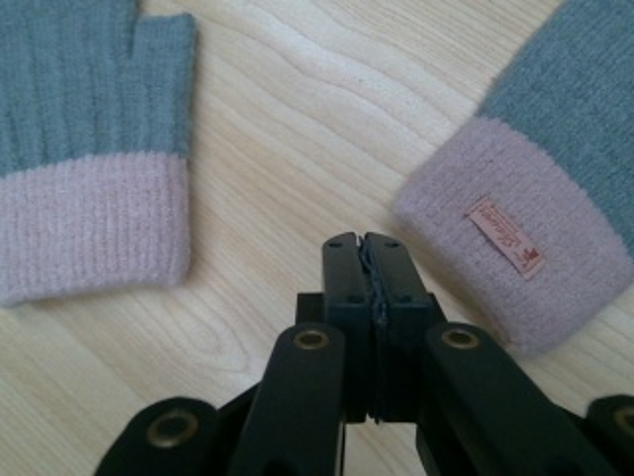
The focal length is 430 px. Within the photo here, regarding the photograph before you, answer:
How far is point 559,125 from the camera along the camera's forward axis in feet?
0.527

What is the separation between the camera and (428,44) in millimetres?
180

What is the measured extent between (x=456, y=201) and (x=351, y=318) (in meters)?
0.096

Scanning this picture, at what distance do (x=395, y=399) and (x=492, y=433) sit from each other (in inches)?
1.12

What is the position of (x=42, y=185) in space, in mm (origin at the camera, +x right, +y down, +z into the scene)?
(-112, -21, 177)

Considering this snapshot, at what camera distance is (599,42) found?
0.546ft

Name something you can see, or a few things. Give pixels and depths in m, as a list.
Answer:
- small label (506, 237): 0.150 m

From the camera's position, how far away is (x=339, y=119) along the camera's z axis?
0.179 m

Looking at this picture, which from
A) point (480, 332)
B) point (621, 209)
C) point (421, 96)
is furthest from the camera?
point (421, 96)

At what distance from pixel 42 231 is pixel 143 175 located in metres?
0.046

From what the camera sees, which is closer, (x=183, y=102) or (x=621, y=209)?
(x=621, y=209)

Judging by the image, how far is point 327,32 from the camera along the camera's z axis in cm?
18.5

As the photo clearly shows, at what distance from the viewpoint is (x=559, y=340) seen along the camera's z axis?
15.0 centimetres

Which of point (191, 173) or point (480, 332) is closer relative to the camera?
point (480, 332)

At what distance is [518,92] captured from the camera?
16.5cm

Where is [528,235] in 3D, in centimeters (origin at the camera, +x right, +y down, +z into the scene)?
(7.5, -0.1, 15.1)

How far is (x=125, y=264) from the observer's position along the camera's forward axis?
0.169 meters

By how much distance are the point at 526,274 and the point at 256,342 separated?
0.103 metres
